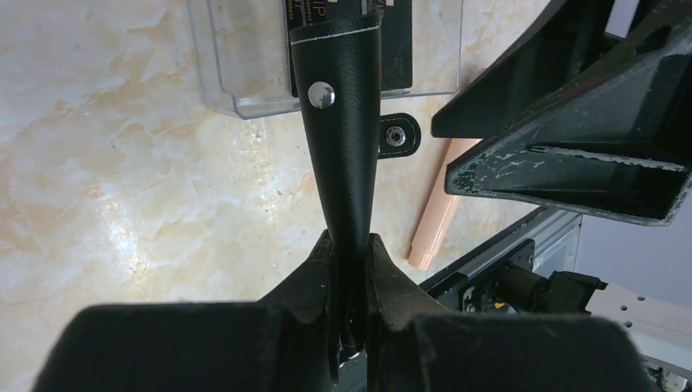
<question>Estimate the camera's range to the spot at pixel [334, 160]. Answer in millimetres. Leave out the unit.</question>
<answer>95</answer>
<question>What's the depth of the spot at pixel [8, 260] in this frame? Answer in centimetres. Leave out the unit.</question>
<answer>19.8</answer>
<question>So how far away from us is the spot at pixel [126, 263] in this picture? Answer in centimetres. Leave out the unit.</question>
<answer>23.5</answer>
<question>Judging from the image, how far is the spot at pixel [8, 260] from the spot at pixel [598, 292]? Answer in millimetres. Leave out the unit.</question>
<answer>559</answer>
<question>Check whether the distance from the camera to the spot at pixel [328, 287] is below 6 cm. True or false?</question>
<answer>False.</answer>
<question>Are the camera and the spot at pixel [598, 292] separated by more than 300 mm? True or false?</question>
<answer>True.</answer>
